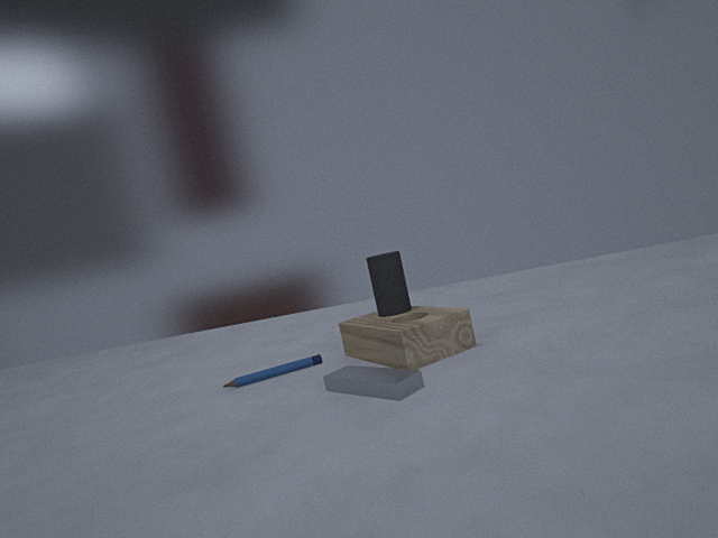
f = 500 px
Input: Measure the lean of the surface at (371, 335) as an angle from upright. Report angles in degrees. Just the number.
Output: 0
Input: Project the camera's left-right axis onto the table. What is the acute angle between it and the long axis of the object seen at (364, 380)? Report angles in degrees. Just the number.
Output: 47
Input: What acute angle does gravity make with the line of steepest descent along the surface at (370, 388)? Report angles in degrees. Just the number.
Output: 0
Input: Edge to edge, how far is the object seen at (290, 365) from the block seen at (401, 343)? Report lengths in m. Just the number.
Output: 0.024
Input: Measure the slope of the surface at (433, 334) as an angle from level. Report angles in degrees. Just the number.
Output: 90
